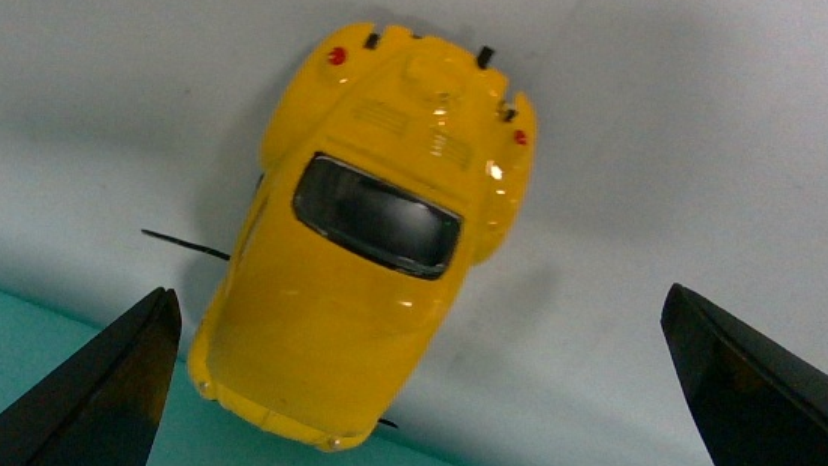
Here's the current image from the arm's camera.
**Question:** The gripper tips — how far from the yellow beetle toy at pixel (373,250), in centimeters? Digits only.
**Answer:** 1.6

